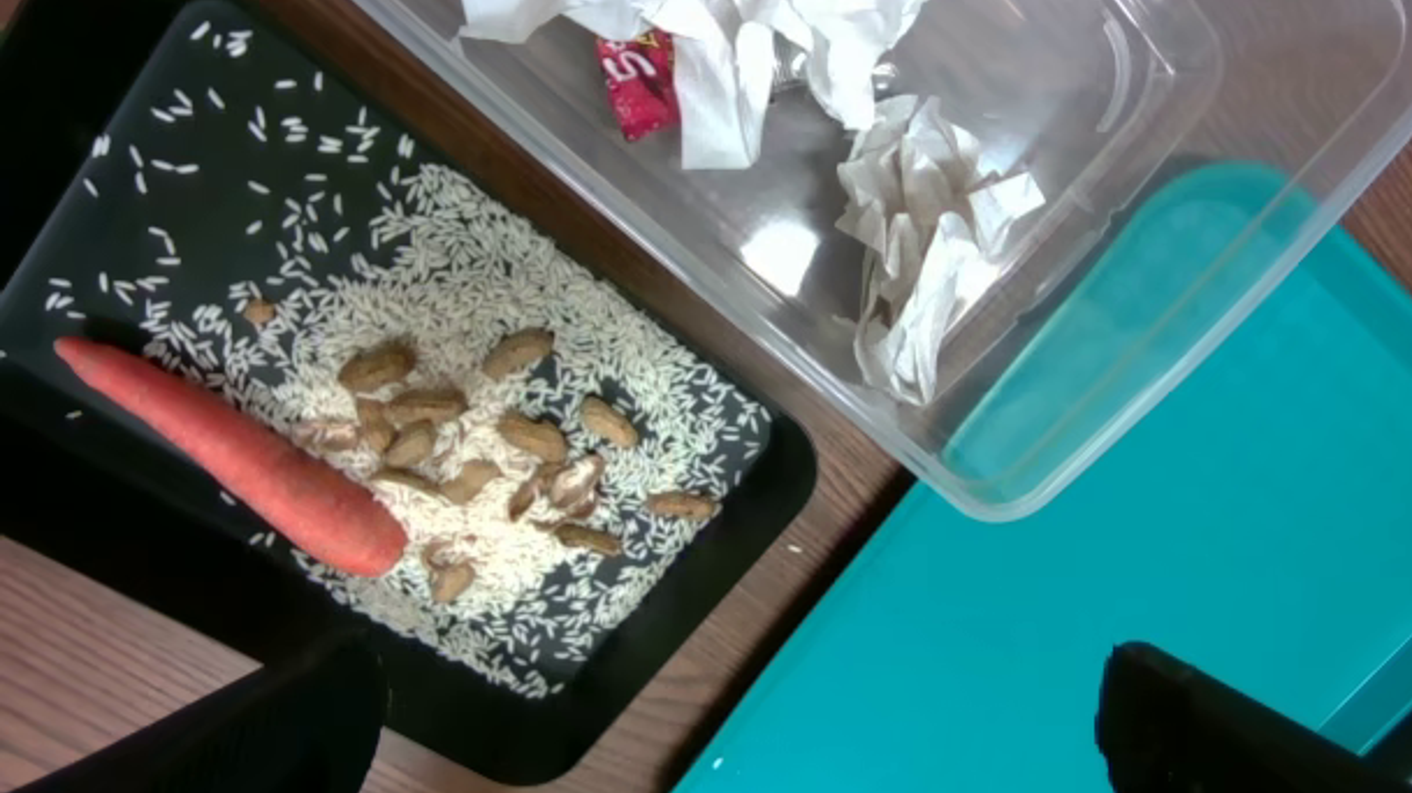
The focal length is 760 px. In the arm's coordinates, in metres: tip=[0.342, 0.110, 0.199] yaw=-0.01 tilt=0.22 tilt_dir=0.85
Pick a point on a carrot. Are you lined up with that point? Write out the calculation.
Carrot: pixel (316, 506)
Spot straight below the gripper: (664, 341)
Offset right in the picture ≈ -0.126 m
Offset up in the picture ≈ -0.054 m
Picture right, in the arm's axes = (cos(yaw), sin(yaw)) = (cos(-0.01), sin(-0.01)) = (1.000, -0.010)
Picture up, in the arm's axes = (-sin(yaw), cos(yaw)) = (0.010, 1.000)
Move = offset right × picture right + offset up × picture up = -0.126 × (1.000, -0.010) + (-0.054) × (0.010, 1.000) = (-0.127, -0.053) m
Goal = tip + move = (0.342, 0.110) + (-0.127, -0.053) = (0.215, 0.057) m
Distance to move = √((-0.127)² + (-0.053)²) = 0.138 m
Lined up (within 0.02 m)? 0.138 ≥ 0.02, so no
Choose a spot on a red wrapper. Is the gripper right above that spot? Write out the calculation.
Red wrapper: pixel (636, 61)
Spot straight below the gripper: (664, 341)
Offset right in the picture ≈ -0.009 m
Offset up in the picture ≈ 0.094 m
Picture right, in the arm's axes = (cos(yaw), sin(yaw)) = (cos(-0.01), sin(-0.01)) = (1.000, -0.010)
Picture up, in the arm's axes = (-sin(yaw), cos(yaw)) = (0.010, 1.000)
Move = offset right × picture right + offset up × picture up = -0.009 × (1.000, -0.010) + 0.094 × (0.010, 1.000) = (-0.008, 0.094) m
Goal = tip + move = (0.342, 0.110) + (-0.008, 0.094) = (0.334, 0.204) m
Distance to move = √((-0.008)² + 0.094²) = 0.094 m
Lined up (within 0.02 m)? 0.094 ≥ 0.02, so no
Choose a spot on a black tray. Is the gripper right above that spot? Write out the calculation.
Black tray: pixel (110, 506)
Spot straight below the gripper: (664, 341)
Offset right in the picture ≈ -0.202 m
Offset up in the picture ≈ -0.056 m
Picture right, in the arm's axes = (cos(yaw), sin(yaw)) = (cos(-0.01), sin(-0.01)) = (1.000, -0.010)
Picture up, in the arm's axes = (-sin(yaw), cos(yaw)) = (0.010, 1.000)
Move = offset right × picture right + offset up × picture up = -0.202 × (1.000, -0.010) + (-0.056) × (0.010, 1.000) = (-0.203, -0.054) m
Goal = tip + move = (0.342, 0.110) + (-0.203, -0.054) = (0.139, 0.056) m
Distance to move = √((-0.203)² + (-0.054)²) = 0.210 m
Lined up (within 0.02 m)? 0.210 ≥ 0.02, so no
